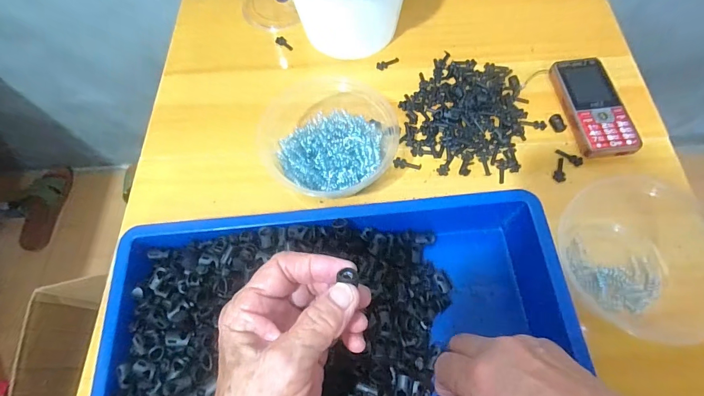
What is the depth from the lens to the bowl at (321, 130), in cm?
40.2
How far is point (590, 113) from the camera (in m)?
0.410
